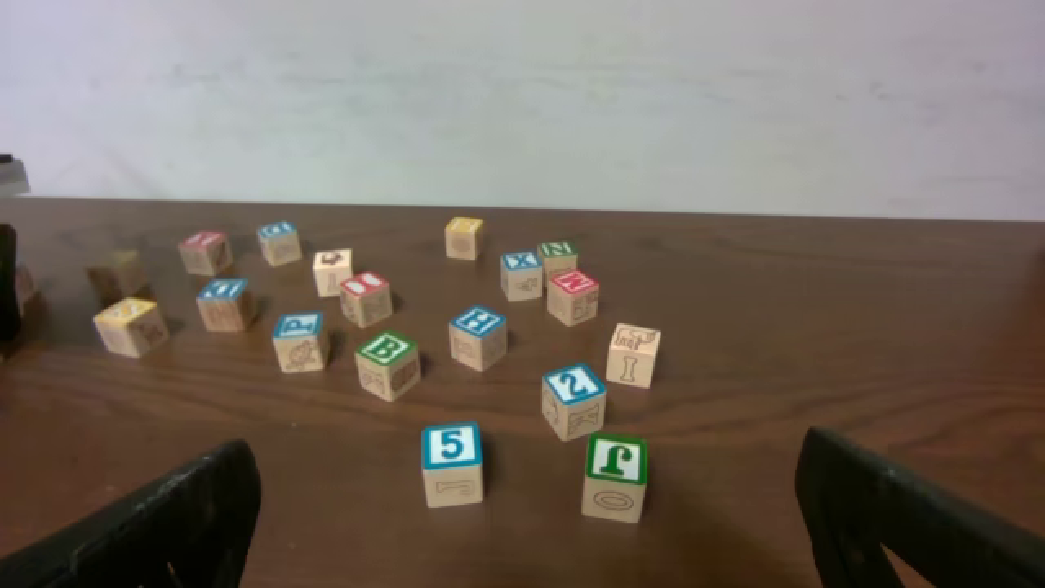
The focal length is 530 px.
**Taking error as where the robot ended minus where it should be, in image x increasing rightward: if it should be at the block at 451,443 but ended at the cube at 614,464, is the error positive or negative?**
positive

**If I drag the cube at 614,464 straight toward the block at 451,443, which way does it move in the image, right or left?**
left

